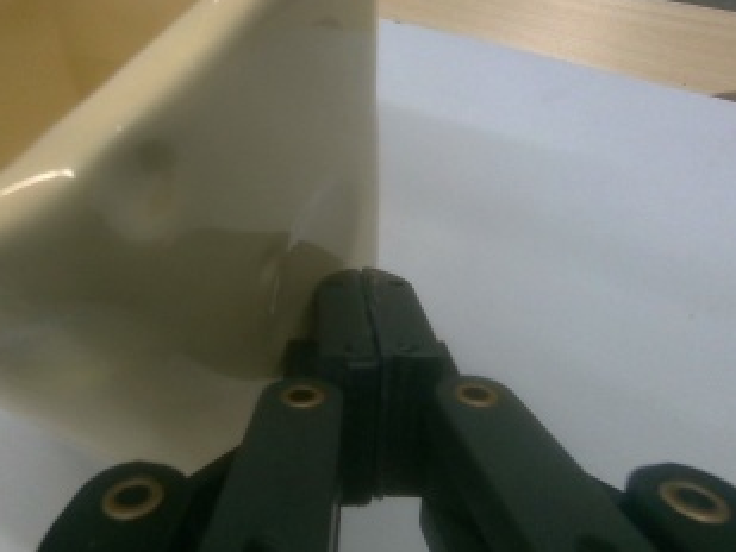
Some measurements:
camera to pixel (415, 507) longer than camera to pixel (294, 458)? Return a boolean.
True

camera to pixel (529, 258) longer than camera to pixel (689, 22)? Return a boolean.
False

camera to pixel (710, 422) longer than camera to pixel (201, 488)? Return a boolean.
True

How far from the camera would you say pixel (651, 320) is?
6.3 inches.

